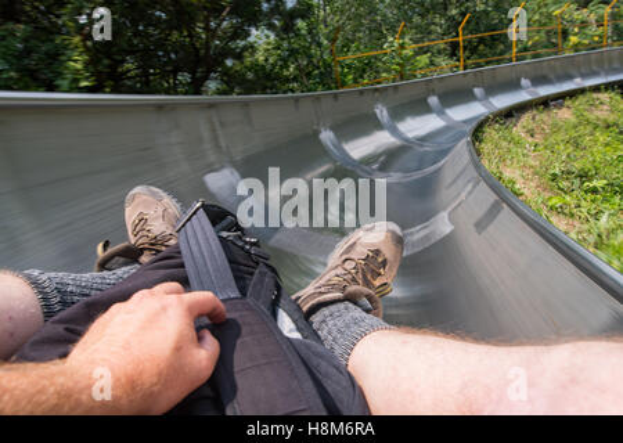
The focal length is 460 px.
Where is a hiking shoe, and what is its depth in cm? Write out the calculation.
Location: (357, 269)
Edge pixels: (305, 313), (402, 233)
Apparent span = sqrt((402 - 305)^2 + (313 - 233)^2) = 126 px
Physical span ≈ 22.1 cm
Distance = focal length * physical span / apparent span = 460 * 22.1 / 126 = 80.7 cm
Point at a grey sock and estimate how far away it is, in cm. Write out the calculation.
Location: (69, 287)
Edge pixels: (35, 292), (139, 266)
Apparent span = sqrt((139 - 35)^2 + (292 - 266)^2) = 107 px
Physical span ≈ 13.5 cm
Distance = focal length * physical span / apparent span = 460 * 13.5 / 107 = 58.0 cm
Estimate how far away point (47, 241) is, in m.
0.788
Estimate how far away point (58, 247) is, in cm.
80.1
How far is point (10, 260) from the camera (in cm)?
73.3
